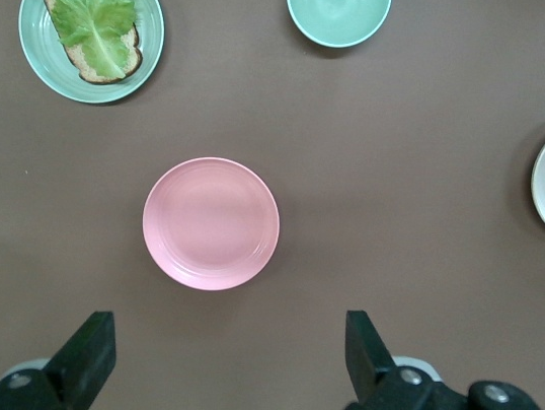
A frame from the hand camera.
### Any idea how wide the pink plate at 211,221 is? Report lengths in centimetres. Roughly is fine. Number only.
20

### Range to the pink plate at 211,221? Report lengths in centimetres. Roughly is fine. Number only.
59

